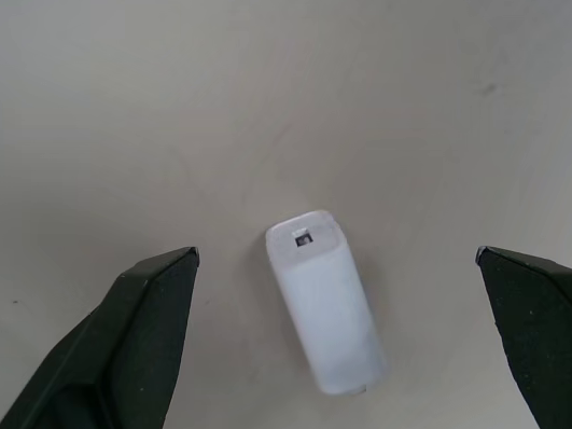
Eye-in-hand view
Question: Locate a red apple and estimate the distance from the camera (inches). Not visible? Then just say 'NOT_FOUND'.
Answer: NOT_FOUND

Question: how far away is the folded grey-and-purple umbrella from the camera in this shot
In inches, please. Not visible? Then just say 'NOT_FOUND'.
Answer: NOT_FOUND

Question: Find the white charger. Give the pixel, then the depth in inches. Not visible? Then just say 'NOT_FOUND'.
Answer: x=325, y=299, 4.6 inches

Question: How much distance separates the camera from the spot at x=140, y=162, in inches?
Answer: 5.0 inches.

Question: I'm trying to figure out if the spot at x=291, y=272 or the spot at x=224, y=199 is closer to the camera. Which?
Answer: The spot at x=291, y=272.

